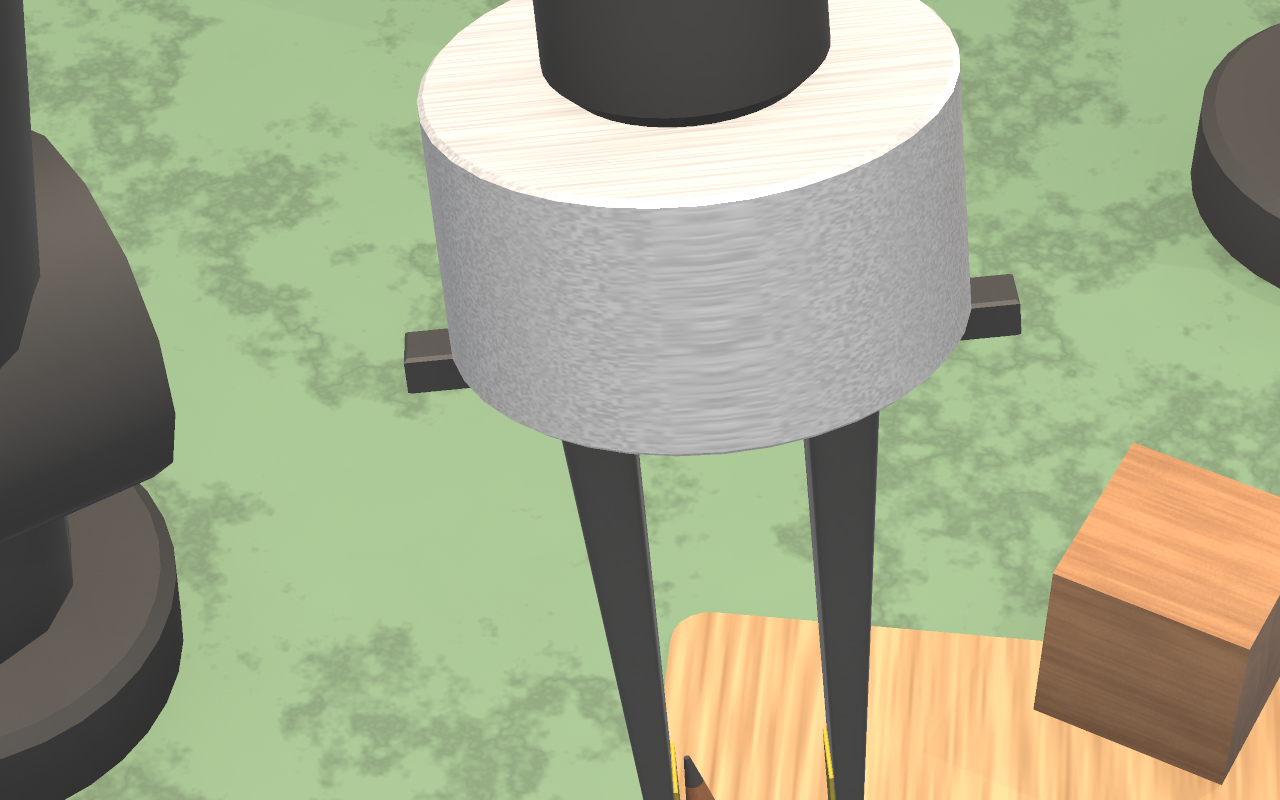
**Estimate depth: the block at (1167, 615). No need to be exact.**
The block at (1167, 615) sits about 96 centimeters away.

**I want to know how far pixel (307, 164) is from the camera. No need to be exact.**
117 centimeters, roughly.

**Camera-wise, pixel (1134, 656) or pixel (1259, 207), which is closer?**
It's pixel (1134, 656).

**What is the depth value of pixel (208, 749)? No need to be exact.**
Looks like 99 centimeters.

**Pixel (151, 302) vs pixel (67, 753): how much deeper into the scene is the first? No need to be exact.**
It's 16 centimeters farther away.

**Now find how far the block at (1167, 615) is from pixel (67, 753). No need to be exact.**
30 centimeters or so.

